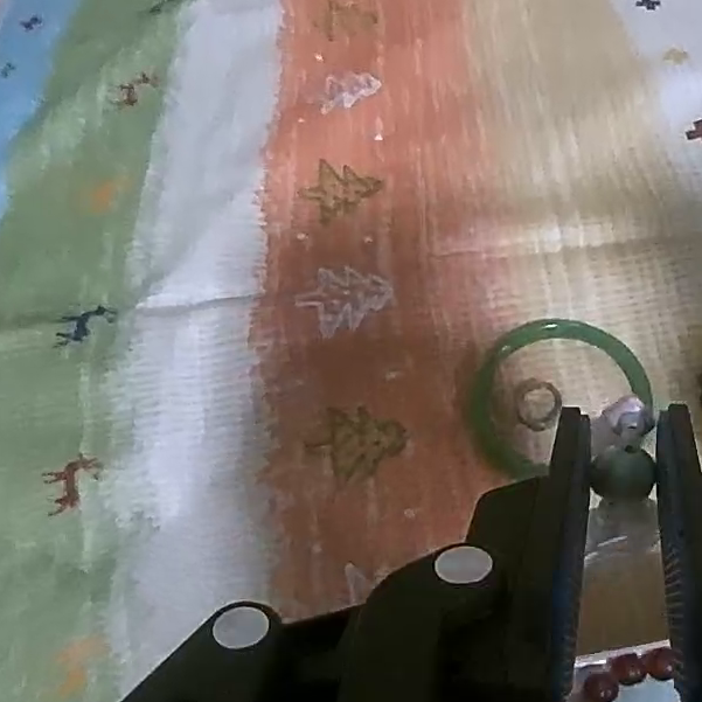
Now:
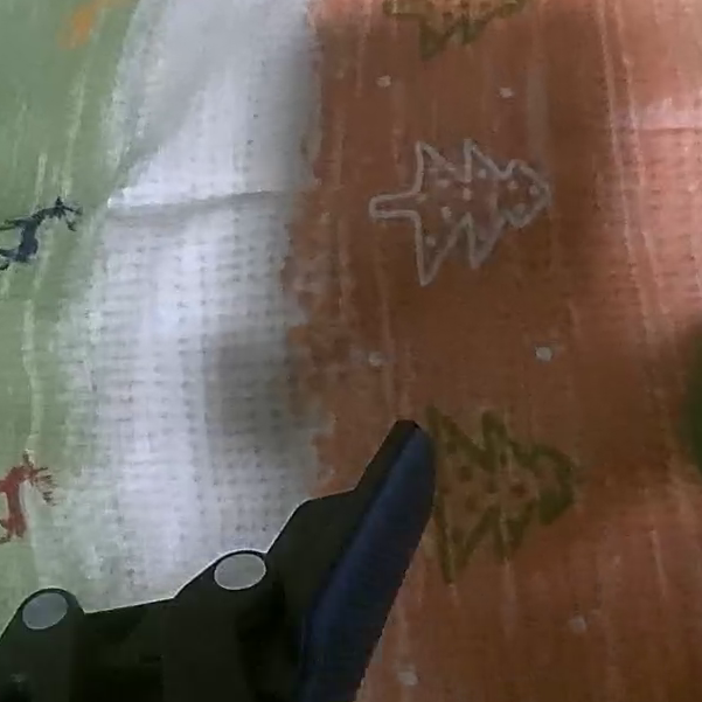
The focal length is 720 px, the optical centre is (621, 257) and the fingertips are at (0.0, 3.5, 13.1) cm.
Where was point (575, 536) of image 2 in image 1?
[407, 466]
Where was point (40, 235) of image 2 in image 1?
[89, 325]
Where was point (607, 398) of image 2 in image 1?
[424, 396]
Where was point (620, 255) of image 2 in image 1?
[430, 323]
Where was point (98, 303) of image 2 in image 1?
[135, 359]
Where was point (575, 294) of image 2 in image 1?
[406, 344]
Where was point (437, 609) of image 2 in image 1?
[332, 507]
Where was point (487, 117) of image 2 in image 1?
[357, 252]
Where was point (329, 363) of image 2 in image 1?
[274, 386]
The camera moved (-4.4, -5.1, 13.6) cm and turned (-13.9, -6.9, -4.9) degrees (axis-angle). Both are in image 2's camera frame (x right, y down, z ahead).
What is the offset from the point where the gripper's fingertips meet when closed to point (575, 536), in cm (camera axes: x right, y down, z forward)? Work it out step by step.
In image 1: (407, 466)
Lens distortion: noticeable, but triangulation still works here
With the camera's turn undone = (407, 466) rotated by (13.9, 6.9, 4.9) degrees = (496, 269)
Shift in y = 269 - 536 = -267 px
Pixels from centre = 269 - 257 = 12 px
Depth = (focal length × move down - pixels from centre × move ahead) / shift = (720 × (-5.1) - 12 × 13.6) / (-267) = (-3672 - 163.2) / (-267) = -3835.2 / (-267) = 14.4 cm
Right of the camera ≈ -1.0 cm
Down from the camera ≈ 5.9 cm
Offset = (right, down, depth) - fingertips = (-1.0, 5.9, 14.4) - (0.0, 3.5, 13.1) = (-1.0, 2.4, 1.3) cm
Between the fingers? no
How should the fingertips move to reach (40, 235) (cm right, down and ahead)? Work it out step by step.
In image 1: (89, 325)
Lens distortion: too large to triangulate
Depth ≈ 16.5 cm
Right of the camera ≈ -17.5 cm
Down from the camera ≈ -0.7 cm
Offset = (right, down, depth) - fingertips = (-17.5, -0.7, 16.5) - (0.0, 3.5, 13.1) = (-17.5, -4.2, 3.4) cm
Between the fingers? no
